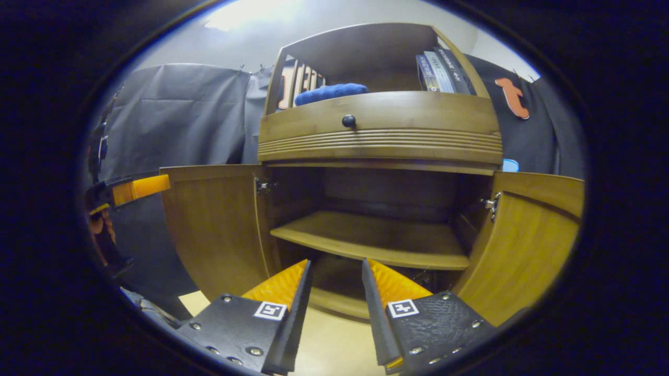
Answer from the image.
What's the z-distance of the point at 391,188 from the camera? 570 millimeters.
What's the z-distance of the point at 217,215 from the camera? 302 millimeters.
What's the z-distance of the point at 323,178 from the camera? 680 millimeters.
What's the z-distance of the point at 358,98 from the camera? 272 millimeters.
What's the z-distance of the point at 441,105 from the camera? 201 millimeters.
